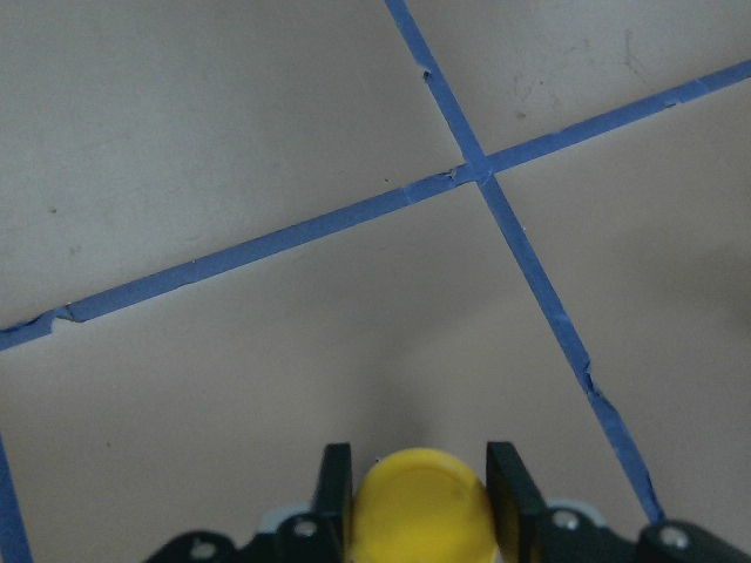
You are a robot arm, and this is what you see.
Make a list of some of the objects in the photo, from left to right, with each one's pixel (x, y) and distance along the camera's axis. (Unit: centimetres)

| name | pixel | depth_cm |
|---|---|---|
| blue tape | [14, 547] | 20.8 |
| blue tape | [100, 304] | 23.7 |
| blue tape | [631, 461] | 23.3 |

